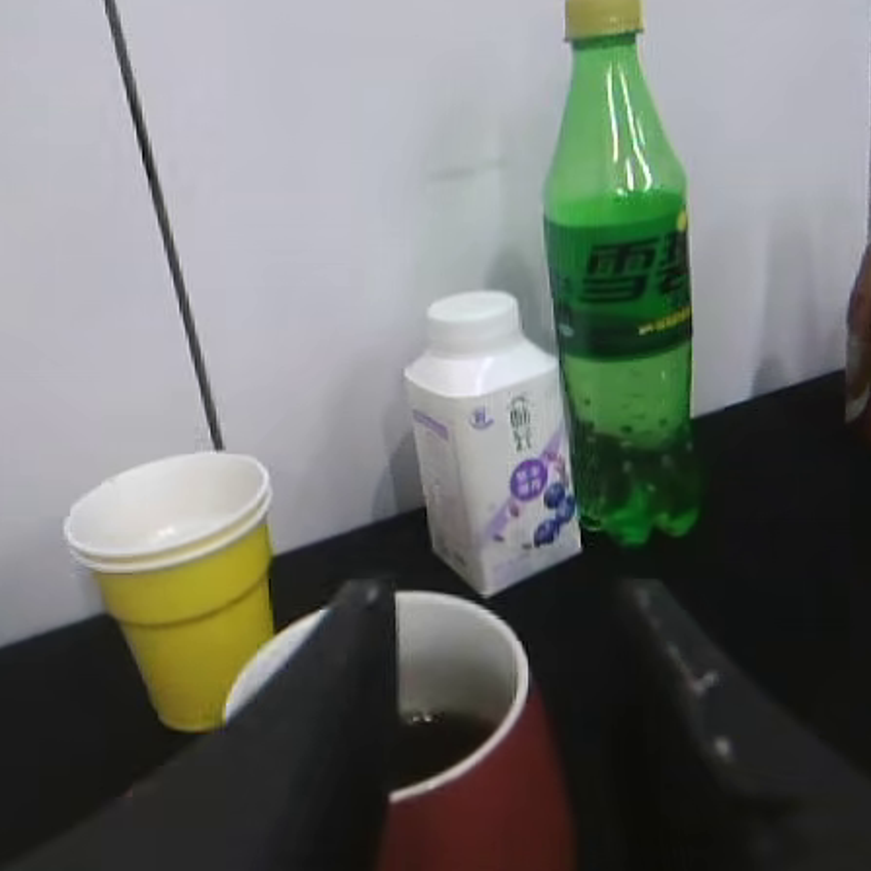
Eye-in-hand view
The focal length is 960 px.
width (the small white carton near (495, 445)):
6.5 cm.
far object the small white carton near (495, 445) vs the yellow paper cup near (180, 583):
The small white carton.
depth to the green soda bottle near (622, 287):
38.5 cm.
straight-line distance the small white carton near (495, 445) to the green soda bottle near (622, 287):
8.2 cm.
